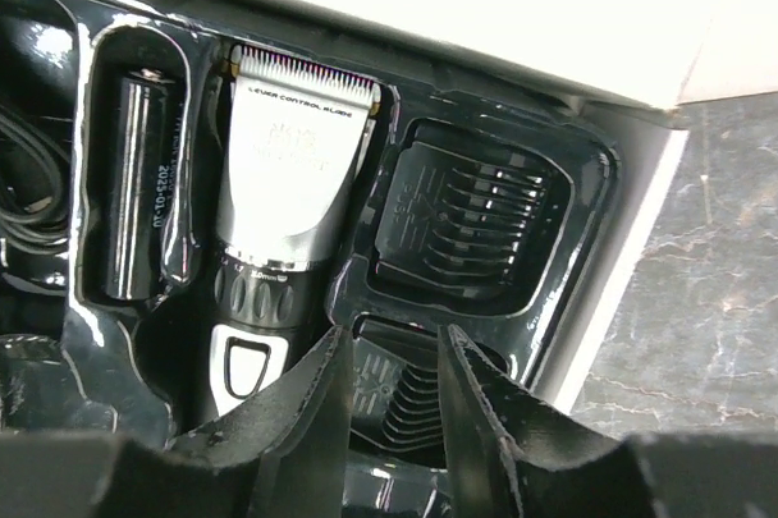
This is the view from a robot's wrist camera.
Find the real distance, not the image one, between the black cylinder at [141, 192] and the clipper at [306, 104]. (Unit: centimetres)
5.2 cm

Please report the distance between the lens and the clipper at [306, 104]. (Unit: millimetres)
156 mm

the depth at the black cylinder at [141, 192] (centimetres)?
15.4 cm

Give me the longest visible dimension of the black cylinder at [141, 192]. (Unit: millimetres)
67 mm

